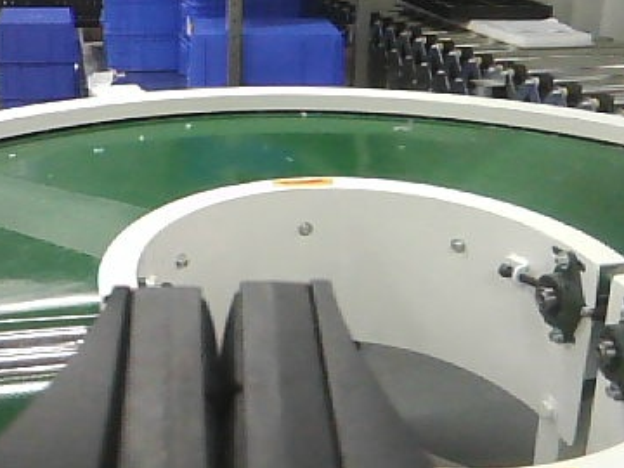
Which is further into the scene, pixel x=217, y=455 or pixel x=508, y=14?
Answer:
pixel x=508, y=14
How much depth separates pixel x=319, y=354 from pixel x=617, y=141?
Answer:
about 1.45 m
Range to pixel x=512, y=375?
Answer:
about 1.14 m
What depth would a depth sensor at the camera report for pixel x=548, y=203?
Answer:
about 1.27 m
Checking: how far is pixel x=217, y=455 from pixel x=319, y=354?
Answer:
about 0.02 m
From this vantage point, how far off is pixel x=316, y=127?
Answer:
about 1.60 m
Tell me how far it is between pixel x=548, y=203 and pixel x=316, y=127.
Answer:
about 0.49 m
